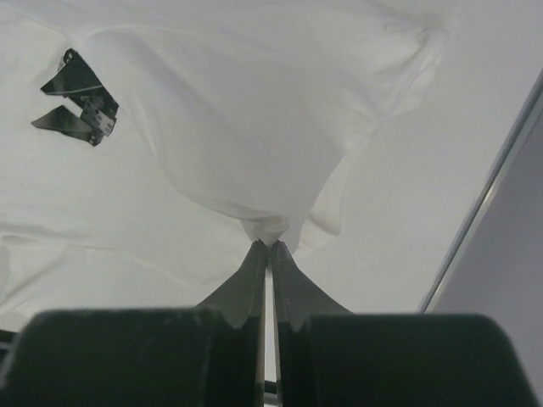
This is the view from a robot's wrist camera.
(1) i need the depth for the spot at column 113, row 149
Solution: I'd say 11.8 in.
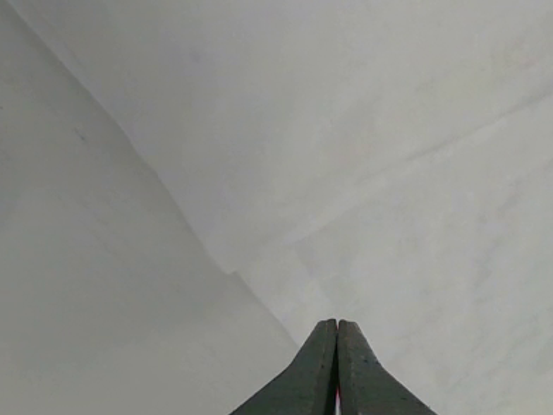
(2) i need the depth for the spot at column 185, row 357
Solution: I'd say 9.7 in.
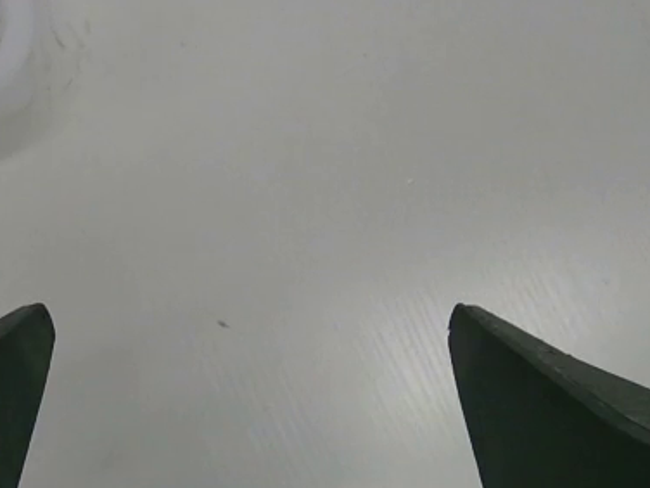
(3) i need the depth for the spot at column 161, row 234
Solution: I'd say 15.3 in.
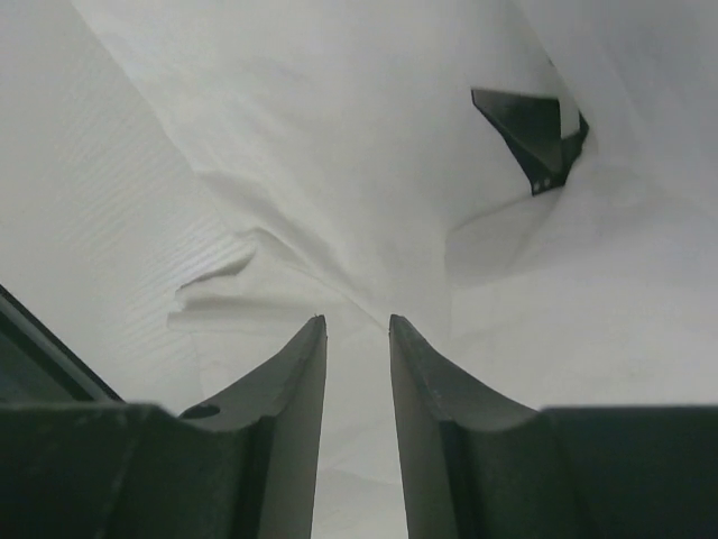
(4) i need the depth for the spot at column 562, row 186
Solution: I'd say 7.4 in.
